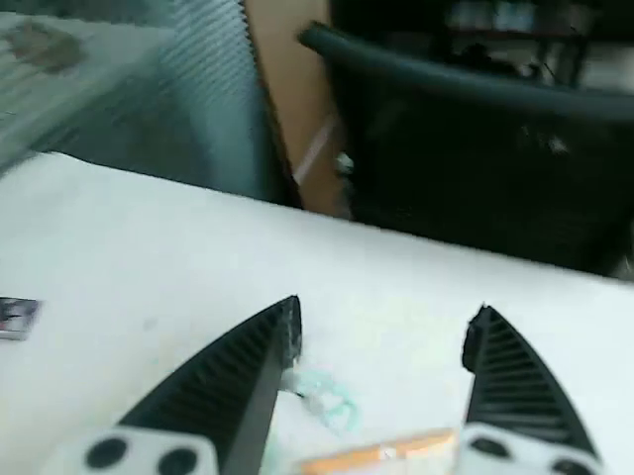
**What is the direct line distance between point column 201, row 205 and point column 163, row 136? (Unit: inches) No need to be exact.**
~17 inches

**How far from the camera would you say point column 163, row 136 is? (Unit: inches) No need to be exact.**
Its depth is about 37 inches.

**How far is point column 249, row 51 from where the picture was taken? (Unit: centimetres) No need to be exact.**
The camera is 107 centimetres from point column 249, row 51.

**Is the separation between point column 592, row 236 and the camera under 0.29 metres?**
no

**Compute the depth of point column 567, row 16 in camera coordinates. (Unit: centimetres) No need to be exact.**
About 109 centimetres from the camera.

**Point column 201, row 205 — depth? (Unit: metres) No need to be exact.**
I'd estimate 0.58 metres.

